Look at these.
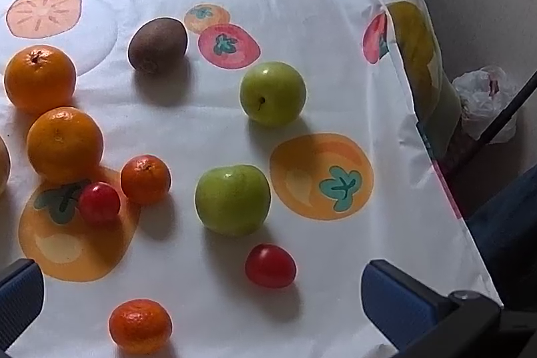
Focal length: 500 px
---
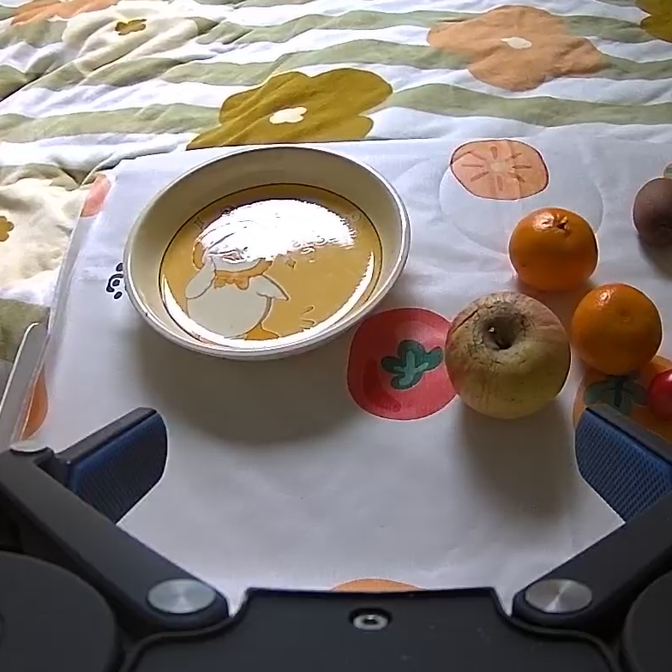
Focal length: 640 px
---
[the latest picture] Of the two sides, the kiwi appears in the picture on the right.
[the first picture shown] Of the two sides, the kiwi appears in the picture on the left.
